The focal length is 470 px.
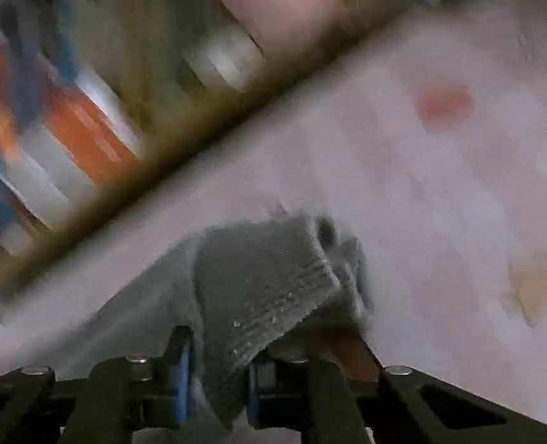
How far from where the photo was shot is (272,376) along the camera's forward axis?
0.099 metres

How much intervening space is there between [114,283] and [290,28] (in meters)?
0.254

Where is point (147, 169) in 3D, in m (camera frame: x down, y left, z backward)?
(-0.052, 0.122, -0.445)

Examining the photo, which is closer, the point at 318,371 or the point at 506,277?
the point at 318,371

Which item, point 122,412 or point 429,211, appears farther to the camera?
point 429,211

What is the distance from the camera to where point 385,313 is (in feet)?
0.644

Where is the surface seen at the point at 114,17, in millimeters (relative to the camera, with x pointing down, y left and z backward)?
(-202, 150, -410)

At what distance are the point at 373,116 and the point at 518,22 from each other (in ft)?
0.393

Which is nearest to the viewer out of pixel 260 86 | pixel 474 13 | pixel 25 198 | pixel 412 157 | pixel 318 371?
pixel 318 371

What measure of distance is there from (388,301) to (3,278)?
1.640 ft

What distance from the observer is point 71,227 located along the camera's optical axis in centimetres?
48.1

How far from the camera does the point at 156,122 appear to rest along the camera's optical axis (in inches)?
17.11

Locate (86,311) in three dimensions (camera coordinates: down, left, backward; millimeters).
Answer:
(77, 158, -375)

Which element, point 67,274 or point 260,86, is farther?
point 67,274

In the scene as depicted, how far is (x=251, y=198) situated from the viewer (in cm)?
32.3

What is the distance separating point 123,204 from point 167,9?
206mm

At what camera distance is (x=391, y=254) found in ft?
0.706

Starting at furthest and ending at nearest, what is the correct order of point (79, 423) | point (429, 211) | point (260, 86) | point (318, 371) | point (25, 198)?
point (25, 198), point (260, 86), point (429, 211), point (318, 371), point (79, 423)

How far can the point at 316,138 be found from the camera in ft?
1.049

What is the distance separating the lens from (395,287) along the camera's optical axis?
0.661 feet

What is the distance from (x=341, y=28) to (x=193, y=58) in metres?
0.138

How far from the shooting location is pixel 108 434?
0.207ft
